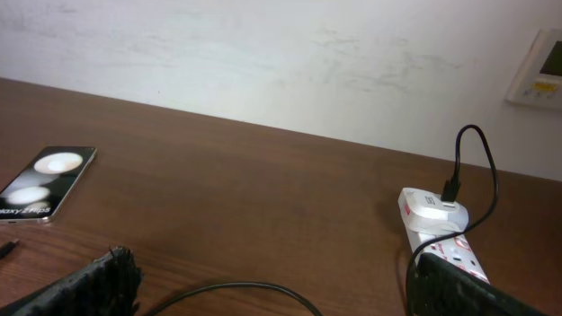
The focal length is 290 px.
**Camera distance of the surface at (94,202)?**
35.6 centimeters.

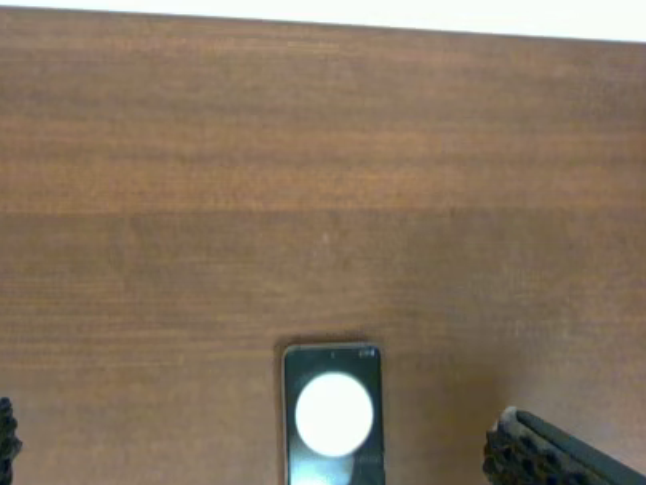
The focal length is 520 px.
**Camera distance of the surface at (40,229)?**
33.0 centimeters.

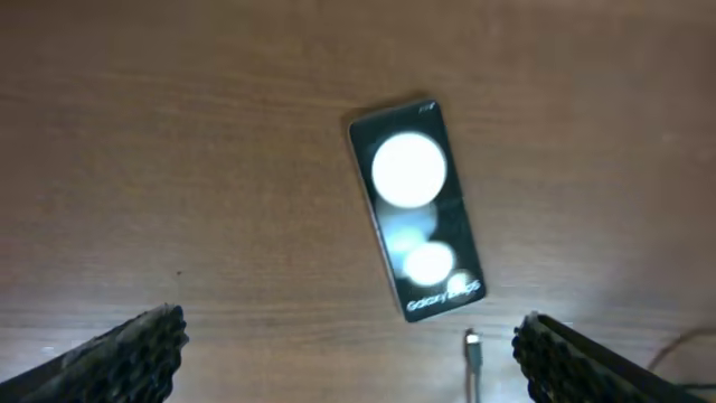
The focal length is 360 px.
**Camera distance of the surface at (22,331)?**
27.3 centimeters.

